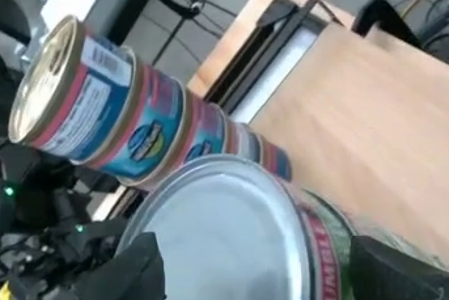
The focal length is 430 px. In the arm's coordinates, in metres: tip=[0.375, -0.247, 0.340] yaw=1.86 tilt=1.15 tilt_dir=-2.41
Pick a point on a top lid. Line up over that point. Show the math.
Top lid: at (221, 263)
Going straight down, the gripper lands at: (267, 256)
Gap right in the image ≈ -0.017 m
Gap up in the image ≈ 0.003 m
Image right, in the arm's axes = (cos(yaw), sin(yaw)) = (cos(1.86), sin(1.86)) = (-0.285, 0.958)
Image up, in the arm's axes = (-sin(yaw), cos(yaw)) = (-0.958, -0.285)
Move = gap right · image right + gap up · image up = -0.017 · (-0.285, 0.958) + 0.003 · (-0.958, -0.285) = (0.002, -0.017) m
New position = tip + move = (0.375, -0.247) + (0.002, -0.017) = (0.377, -0.264) m
Distance to move = √(0.002² + (-0.017)²) = 0.017 m
Already lined up (within 0.02 m)? 0.017 < 0.02, so yes
